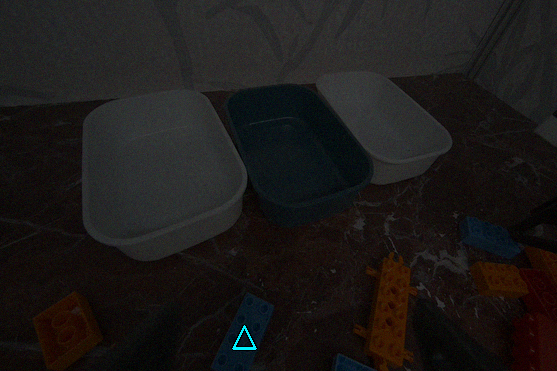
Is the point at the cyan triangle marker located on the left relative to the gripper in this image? Yes.
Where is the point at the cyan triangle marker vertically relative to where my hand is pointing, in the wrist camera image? 0.131 metres down in the wrist view.
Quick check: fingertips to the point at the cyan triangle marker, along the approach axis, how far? The point at the cyan triangle marker is 0.073 metres ahead.
